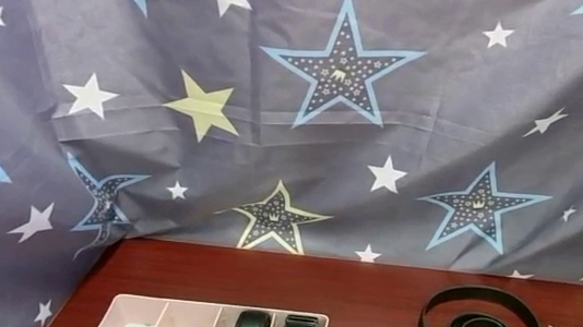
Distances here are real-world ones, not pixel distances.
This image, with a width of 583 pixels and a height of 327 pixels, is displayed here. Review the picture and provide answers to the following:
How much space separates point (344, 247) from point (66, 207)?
419 mm

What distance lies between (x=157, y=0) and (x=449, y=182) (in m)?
0.47

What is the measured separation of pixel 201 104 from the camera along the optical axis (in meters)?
0.75

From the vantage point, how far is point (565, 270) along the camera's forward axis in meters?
0.79

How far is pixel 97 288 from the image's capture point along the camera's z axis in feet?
2.79

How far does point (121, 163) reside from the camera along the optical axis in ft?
2.73

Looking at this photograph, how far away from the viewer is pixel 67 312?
2.649 feet

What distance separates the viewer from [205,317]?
2.421 ft

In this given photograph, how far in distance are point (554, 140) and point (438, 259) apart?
0.946ft

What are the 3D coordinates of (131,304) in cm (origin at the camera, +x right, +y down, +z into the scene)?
(-21.3, 21.2, 73.1)

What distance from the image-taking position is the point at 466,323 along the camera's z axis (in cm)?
71.5

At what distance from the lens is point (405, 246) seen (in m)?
0.85

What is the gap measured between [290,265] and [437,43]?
0.46 metres

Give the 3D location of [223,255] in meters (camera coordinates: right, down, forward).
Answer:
(-0.113, 0.173, 0.903)

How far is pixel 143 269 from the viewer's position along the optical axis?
0.89 m

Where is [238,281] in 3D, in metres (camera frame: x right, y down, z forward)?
(-0.083, 0.211, 0.859)
